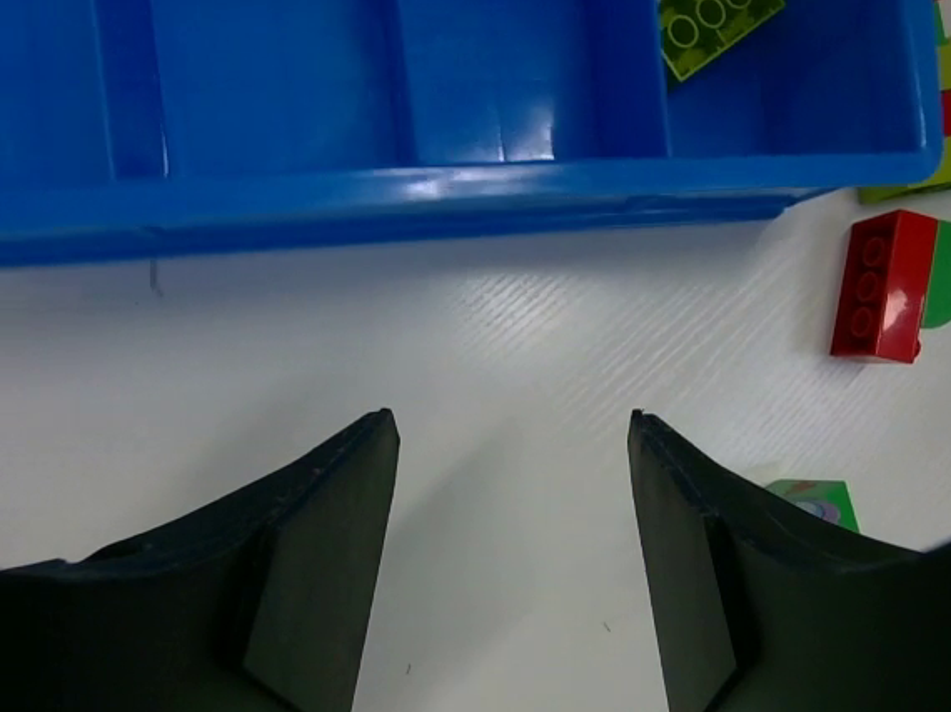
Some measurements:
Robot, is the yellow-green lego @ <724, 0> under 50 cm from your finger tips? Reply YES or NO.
YES
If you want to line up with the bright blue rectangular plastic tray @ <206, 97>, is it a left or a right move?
Left
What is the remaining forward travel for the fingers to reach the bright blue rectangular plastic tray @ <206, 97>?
Approximately 15.3 cm
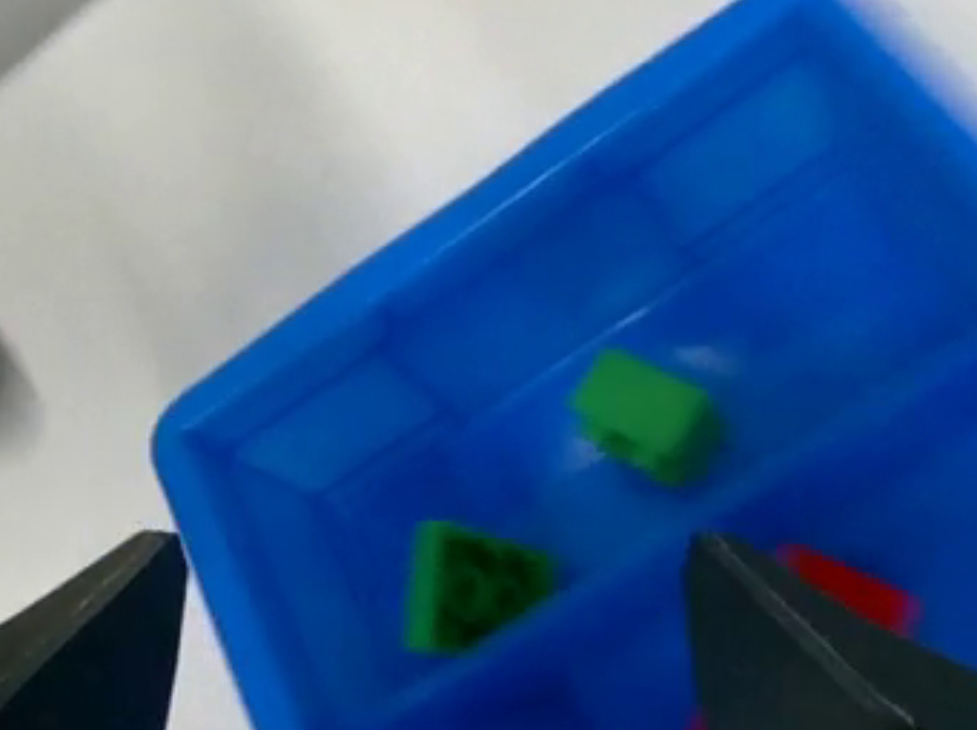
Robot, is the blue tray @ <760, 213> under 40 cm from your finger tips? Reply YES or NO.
YES
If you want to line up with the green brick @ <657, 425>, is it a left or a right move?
Right
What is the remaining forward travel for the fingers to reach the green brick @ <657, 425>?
Approximately 10.5 cm
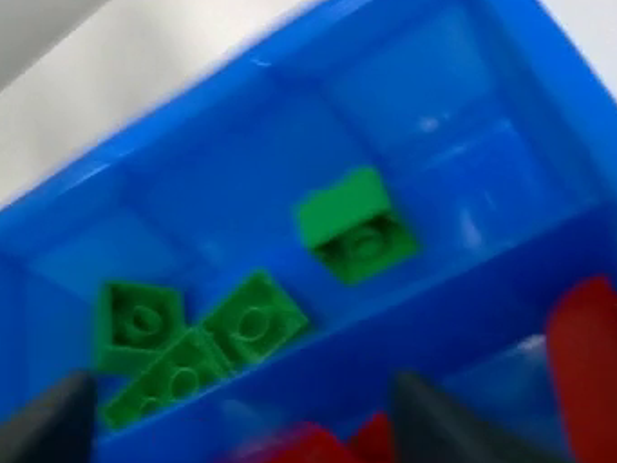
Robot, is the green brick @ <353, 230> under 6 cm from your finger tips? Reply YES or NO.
NO
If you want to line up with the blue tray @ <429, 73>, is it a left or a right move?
Right
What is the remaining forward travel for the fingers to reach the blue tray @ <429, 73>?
Approximately 12.4 cm
